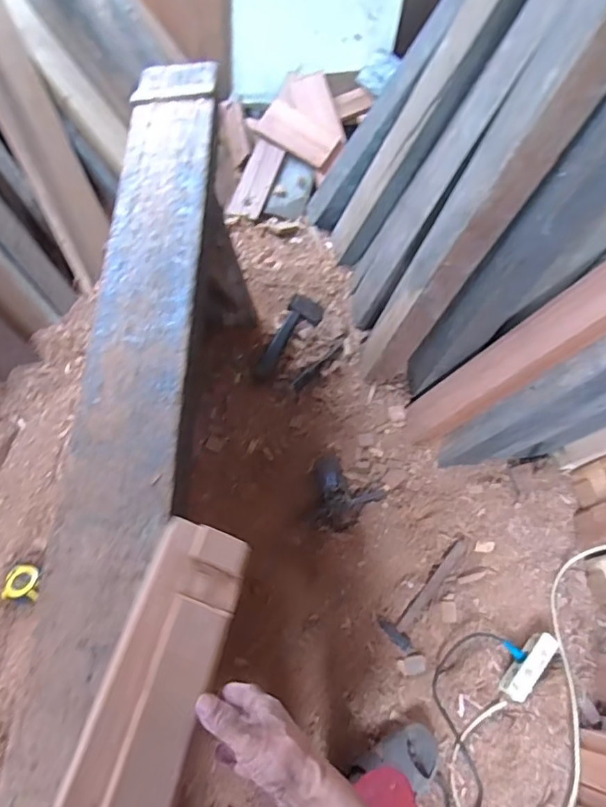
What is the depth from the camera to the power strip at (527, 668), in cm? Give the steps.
Edge pixels: (549, 634), (507, 699)
Real size across the view: about 17.2 cm
Size in pixels = sqrt((549 - 507)^2 + (699 - 634)^2) = 77 px
Focal length: about 550 px
Depth = focal length * real size / size in pixels = 550 * 17.2 / 77 = 122.9 cm
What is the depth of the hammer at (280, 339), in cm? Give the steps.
Edge pixels: (308, 297), (264, 380)
Real size across the view: about 27.8 cm
Size in pixels = sqrt((308 - 264)^2 + (380 - 297)^2) = 94 px
Depth = focal length * real size / size in pixels = 550 * 27.8 / 94 = 162.7 cm
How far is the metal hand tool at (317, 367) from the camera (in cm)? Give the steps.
Edge pixels: (292, 389), (344, 339)
Real size across the view: about 20.9 cm
Size in pixels = sqrt((344 - 292)^2 + (389 - 339)^2) = 72 px
Depth = focal length * real size / size in pixels = 550 * 20.9 / 72 = 159.7 cm
